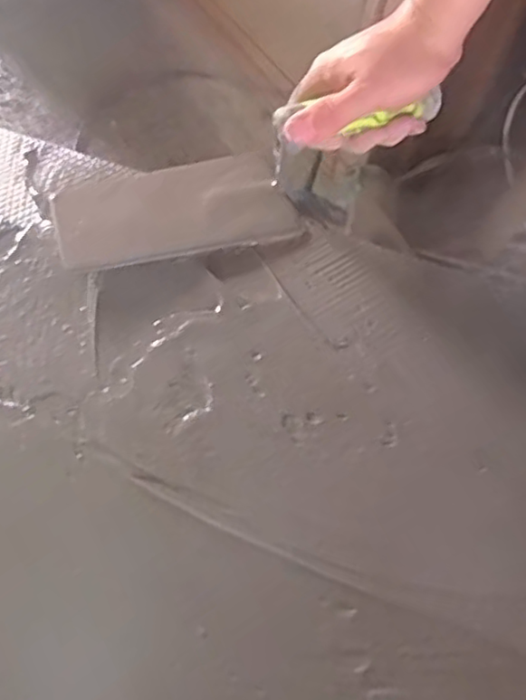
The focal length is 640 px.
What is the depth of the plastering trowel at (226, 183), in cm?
48.5
